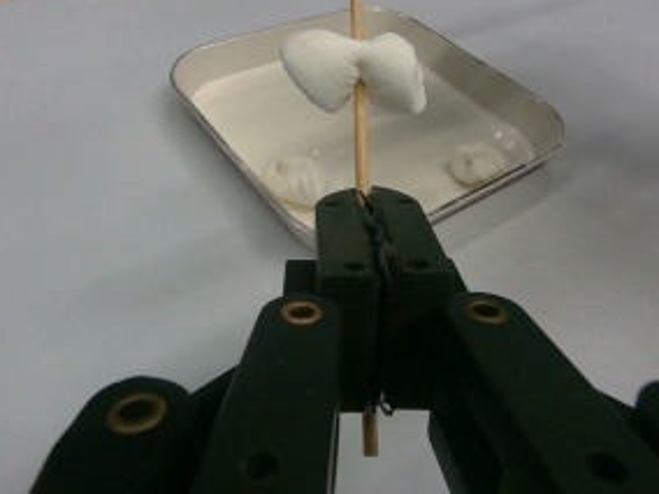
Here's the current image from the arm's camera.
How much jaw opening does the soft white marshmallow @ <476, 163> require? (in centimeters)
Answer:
It measures about 2.2 centimeters.
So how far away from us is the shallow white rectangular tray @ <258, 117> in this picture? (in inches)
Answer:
Looks like 9.8 inches.
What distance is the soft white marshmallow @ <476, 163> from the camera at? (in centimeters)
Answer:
The camera is 21.4 centimeters from the soft white marshmallow @ <476, 163>.
